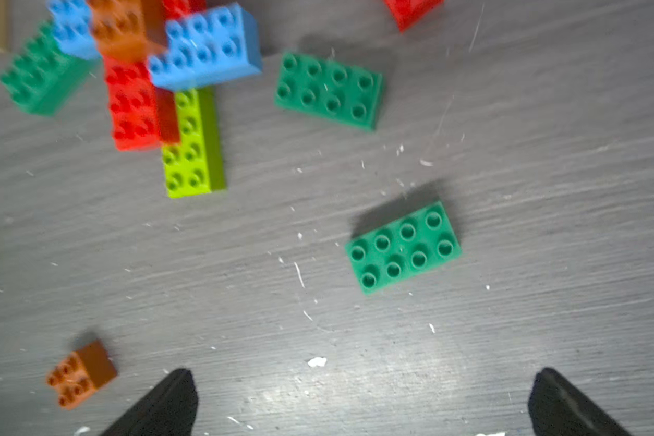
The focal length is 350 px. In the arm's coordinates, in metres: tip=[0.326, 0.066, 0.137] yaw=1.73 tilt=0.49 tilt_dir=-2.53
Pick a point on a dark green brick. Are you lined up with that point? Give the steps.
Dark green brick: pixel (403, 247)
Where the gripper would land: (415, 273)
Gap right in the picture ≈ -0.007 m
Gap up in the picture ≈ 0.013 m
Picture right, in the arm's axes = (cos(yaw), sin(yaw)) = (cos(1.73), sin(1.73)) = (-0.159, 0.987)
Picture up, in the arm's axes = (-sin(yaw), cos(yaw)) = (-0.987, -0.159)
Move = gap right × picture right + gap up × picture up = -0.007 × (-0.159, 0.987) + 0.013 × (-0.987, -0.159) = (-0.012, -0.009) m
Goal = tip + move = (0.326, 0.066) + (-0.012, -0.009) = (0.314, 0.057) m
Length of the move = √((-0.012)² + (-0.009)²) = 0.015 m
Lined up (within 0.02 m)? 0.015 < 0.02, so yes
